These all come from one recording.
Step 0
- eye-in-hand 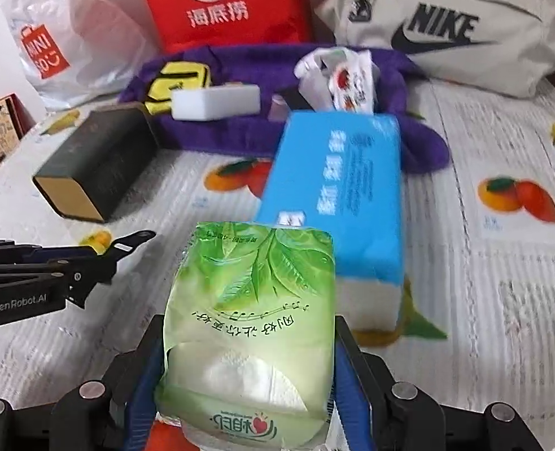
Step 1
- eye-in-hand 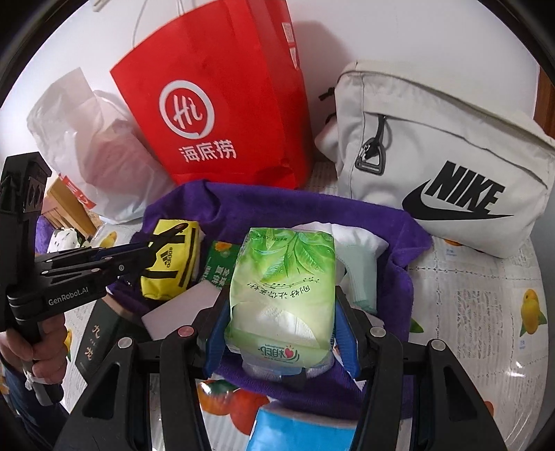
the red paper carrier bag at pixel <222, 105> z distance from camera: 191mm
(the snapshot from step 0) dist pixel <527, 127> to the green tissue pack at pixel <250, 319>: 398mm
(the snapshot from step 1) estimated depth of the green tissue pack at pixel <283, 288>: 105mm
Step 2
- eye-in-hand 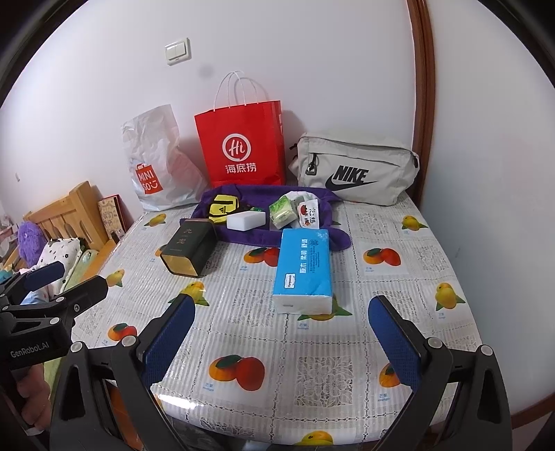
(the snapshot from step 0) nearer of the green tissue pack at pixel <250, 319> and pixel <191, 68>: The green tissue pack at pixel <250, 319>
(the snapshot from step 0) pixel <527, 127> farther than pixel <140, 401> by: 245mm
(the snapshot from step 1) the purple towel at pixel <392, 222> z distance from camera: 205mm
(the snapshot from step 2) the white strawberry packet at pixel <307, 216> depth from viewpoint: 466mm
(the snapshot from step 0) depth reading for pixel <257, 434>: 87mm
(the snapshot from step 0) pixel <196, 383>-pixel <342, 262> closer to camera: Pixel <196, 383>
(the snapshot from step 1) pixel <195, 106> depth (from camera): 198mm
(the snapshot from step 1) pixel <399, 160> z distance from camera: 180mm
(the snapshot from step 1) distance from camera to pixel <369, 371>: 61mm
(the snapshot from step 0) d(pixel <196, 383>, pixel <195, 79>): 404mm
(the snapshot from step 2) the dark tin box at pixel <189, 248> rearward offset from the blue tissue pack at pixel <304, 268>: 55mm
